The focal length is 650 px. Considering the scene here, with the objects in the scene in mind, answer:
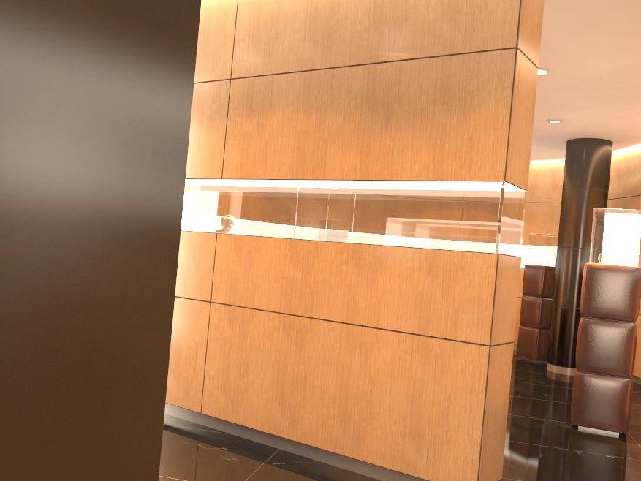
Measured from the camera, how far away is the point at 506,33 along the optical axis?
3.66 metres

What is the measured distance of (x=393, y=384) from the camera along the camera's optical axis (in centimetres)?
391

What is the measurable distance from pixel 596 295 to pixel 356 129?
2.99 metres

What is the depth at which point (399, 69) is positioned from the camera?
4.04m

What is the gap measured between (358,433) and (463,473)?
704 millimetres

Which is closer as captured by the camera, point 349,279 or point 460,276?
point 460,276

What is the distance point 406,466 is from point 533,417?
275 centimetres

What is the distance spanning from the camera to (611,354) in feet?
18.7

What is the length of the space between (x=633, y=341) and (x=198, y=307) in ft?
12.3

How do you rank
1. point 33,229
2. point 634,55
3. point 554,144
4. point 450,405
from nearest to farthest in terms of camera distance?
point 33,229, point 450,405, point 634,55, point 554,144

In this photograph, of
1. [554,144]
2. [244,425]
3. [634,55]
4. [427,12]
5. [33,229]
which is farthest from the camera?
[554,144]

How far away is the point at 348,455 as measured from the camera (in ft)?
13.3

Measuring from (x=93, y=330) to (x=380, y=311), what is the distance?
3360mm

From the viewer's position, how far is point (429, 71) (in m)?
3.92

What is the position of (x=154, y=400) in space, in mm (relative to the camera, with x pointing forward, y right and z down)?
(787, -203, 195)

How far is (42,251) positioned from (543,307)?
396 inches

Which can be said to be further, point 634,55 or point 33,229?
point 634,55

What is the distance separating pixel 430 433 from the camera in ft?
12.3

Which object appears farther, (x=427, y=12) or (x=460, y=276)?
(x=427, y=12)

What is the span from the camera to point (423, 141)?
391 cm

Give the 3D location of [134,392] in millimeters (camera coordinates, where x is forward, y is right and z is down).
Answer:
(761, -220, 180)

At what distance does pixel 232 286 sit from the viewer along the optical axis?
4.70 m

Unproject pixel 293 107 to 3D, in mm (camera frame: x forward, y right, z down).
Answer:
(4494, -187, -915)
